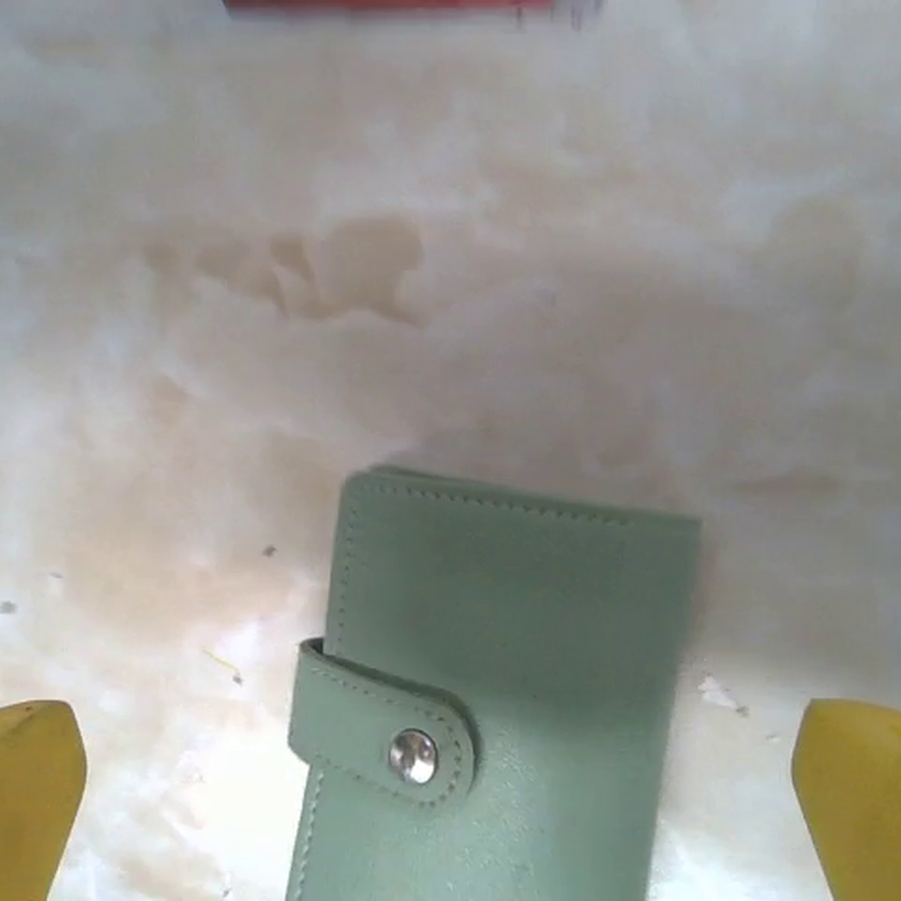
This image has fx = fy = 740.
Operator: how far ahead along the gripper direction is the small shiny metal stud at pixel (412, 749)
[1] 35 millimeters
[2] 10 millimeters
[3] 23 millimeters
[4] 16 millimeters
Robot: 1
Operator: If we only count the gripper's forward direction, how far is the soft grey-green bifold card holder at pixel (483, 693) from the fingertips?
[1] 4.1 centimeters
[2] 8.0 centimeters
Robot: 1
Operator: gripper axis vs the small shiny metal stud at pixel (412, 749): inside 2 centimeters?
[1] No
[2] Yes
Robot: 1
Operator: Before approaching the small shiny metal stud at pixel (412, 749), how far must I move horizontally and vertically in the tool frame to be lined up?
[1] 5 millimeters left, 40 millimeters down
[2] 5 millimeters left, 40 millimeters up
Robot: 1
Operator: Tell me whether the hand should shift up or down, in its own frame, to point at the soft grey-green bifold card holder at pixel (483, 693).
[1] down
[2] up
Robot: 1
